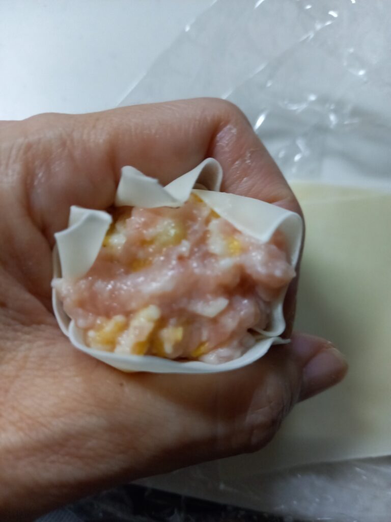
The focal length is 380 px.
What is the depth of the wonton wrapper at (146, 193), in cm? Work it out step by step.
Endpoints: (53, 259), (298, 259)
Actual size ≈ 7.1 cm
Apparent size = 298 − 53 = 245 px
Depth = focal length × actual size ÷ apparent size = 380 × 7.1 ÷ 245 = 11.0 cm
